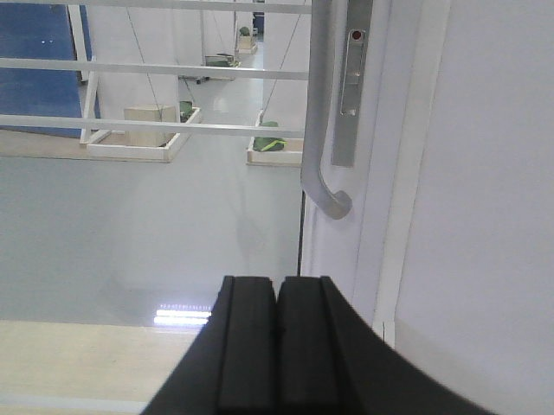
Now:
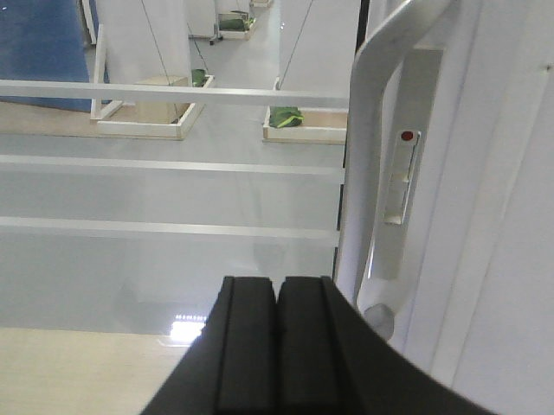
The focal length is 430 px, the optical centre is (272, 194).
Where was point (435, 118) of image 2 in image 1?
[377, 16]
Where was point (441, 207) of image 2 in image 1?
[385, 93]
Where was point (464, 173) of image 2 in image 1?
[400, 62]
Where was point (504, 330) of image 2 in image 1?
[441, 206]
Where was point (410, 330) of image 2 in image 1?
[369, 209]
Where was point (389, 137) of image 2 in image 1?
[344, 29]
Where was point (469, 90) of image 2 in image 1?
out of view
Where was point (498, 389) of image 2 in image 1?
[442, 266]
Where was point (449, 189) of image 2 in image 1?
[391, 76]
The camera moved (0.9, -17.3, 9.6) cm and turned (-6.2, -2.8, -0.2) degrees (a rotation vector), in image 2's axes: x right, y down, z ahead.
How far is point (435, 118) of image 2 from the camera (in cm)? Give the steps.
Same point in image 1: (377, 16)
Lens distortion: small
Corrected for the turn = (377, 16) rotated by (6.2, 2.8, 0.2) degrees = (407, -44)
Disparity in y = -44 − 118 = -162 px
Pixels from centre = -44 − 194 = -238 px
Depth = (focal length × move down − pixels from centre × move ahead) ÷ disparity = (430 × (-17.3) − (-238) × 9.6) ÷ (-162) = (-7439 − (-2284.8)) ÷ (-162) = -5154.2 ÷ (-162) = 31.8 cm
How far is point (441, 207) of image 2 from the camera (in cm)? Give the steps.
Same point in image 1: (385, 93)
Lens distortion: small
Corrected for the turn = (385, 93) rotated by (6.2, 2.8, 0.2) degrees = (412, 41)
Disparity in y = 41 − 207 = -166 px
Pixels from centre = 41 − 194 = -153 px
Depth = (focal length × move down − pixels from centre × move ahead) ÷ disparity = (430 × (-17.3) − (-153) × 9.6) ÷ (-166) = (-7439 − (-1468.8)) ÷ (-166) = -5970.2 ÷ (-166) = 36.0 cm
